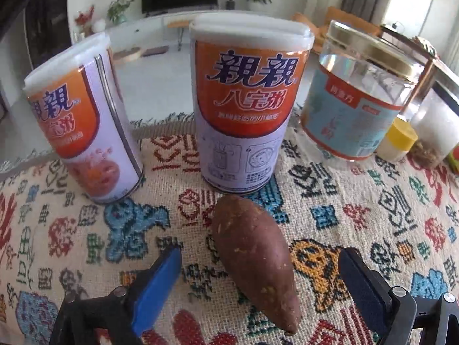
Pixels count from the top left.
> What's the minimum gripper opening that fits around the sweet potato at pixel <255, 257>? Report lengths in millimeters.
36 mm
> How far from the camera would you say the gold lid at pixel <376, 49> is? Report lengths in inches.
3.8 in
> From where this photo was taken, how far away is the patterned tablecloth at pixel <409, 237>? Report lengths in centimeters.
15.6 cm
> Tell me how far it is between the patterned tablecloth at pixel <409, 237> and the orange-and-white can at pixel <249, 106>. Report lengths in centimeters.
18.7 cm
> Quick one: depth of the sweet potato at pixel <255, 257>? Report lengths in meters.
0.099 m
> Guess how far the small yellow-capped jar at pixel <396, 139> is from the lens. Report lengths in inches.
7.3 in
